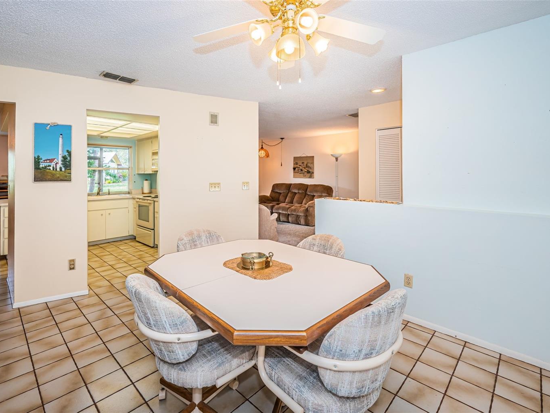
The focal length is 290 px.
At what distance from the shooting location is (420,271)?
252 cm

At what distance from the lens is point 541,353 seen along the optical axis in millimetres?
1977

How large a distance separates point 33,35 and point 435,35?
2985mm

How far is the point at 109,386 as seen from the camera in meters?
1.79

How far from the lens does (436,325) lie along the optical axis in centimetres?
246

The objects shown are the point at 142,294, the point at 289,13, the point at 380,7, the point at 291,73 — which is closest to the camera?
the point at 142,294

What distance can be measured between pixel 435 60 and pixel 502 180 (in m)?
1.10

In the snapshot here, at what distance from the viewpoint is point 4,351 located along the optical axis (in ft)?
6.97

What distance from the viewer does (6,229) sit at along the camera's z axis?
422 cm

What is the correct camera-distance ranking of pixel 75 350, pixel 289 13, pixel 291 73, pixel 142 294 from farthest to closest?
pixel 291 73, pixel 75 350, pixel 289 13, pixel 142 294

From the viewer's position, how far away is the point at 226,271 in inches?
70.2

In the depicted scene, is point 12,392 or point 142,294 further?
point 12,392

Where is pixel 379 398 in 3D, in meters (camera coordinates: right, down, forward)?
(0.61, 1.13, 1.71)

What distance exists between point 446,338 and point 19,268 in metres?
3.94

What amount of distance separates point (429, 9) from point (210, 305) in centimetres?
215

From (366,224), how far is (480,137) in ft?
3.84

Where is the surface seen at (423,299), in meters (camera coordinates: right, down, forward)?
(1.29, 0.81, 2.52)

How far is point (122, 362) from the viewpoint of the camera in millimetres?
2021

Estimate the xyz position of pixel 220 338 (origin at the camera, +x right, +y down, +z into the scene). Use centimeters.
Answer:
(-28, 68, 151)

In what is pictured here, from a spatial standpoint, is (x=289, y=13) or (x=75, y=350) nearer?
(x=289, y=13)

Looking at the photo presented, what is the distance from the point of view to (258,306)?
1.31 metres

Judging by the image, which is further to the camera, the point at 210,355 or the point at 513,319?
the point at 513,319

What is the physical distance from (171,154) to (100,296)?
176 centimetres
